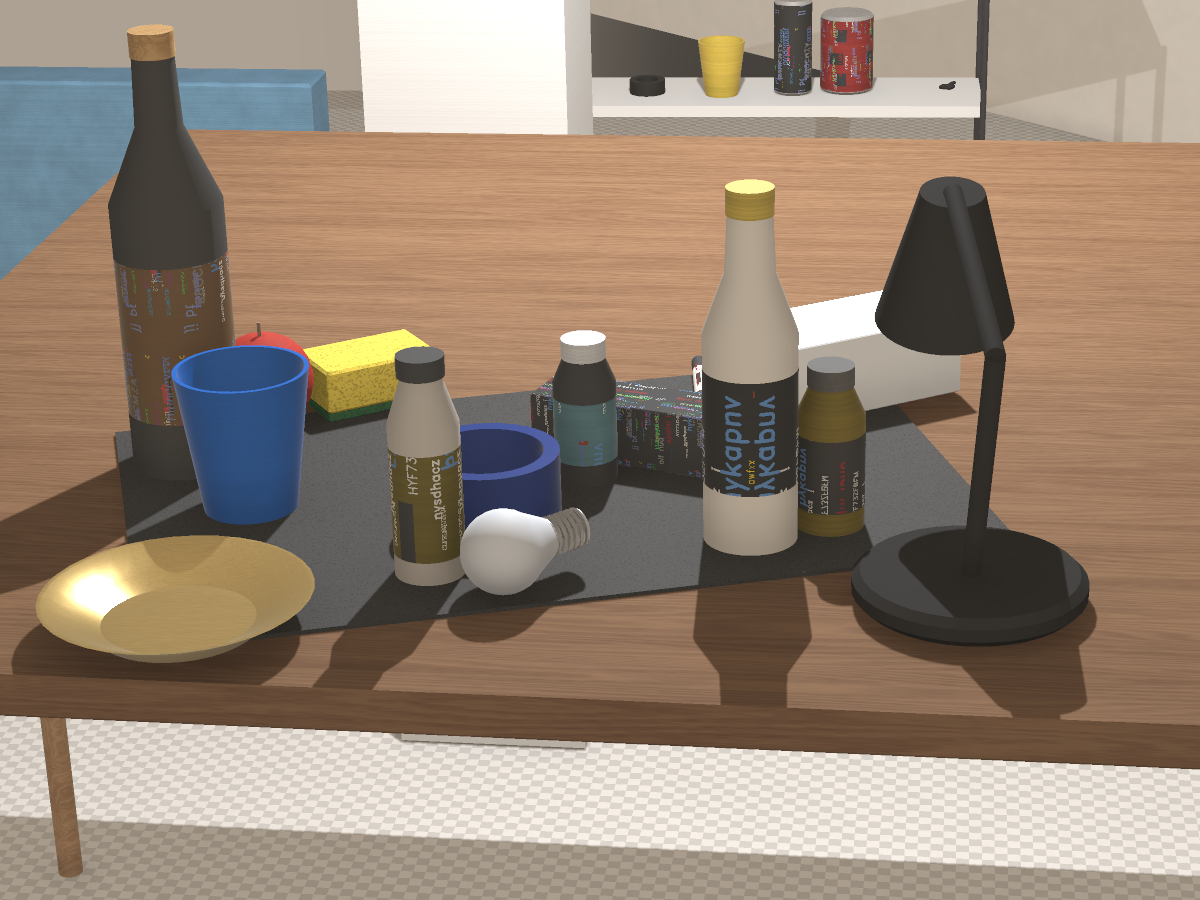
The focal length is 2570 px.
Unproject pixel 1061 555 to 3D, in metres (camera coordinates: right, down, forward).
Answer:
(0.279, 0.064, 1.559)

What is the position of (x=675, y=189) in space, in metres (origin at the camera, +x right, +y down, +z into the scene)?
(0.069, -0.239, 2.362)

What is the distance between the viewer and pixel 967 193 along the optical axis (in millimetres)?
1564

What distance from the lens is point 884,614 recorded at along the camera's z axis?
1505 millimetres

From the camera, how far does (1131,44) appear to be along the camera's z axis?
5.592 metres

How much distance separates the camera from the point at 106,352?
1993 millimetres

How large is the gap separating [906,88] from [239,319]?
179.4cm

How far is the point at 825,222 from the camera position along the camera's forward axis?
225.8 cm

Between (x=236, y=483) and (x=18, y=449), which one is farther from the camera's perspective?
(x=18, y=449)

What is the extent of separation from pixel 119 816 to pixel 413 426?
167.7 cm

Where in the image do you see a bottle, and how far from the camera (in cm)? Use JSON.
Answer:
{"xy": [831, 450], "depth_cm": 161.3}

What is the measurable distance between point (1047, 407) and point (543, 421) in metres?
0.366

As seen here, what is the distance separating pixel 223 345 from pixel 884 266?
64.5 centimetres

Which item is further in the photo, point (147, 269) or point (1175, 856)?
point (1175, 856)

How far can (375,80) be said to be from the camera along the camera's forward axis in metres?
2.916

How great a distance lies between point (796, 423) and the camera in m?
1.599

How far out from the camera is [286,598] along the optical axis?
1.539 m
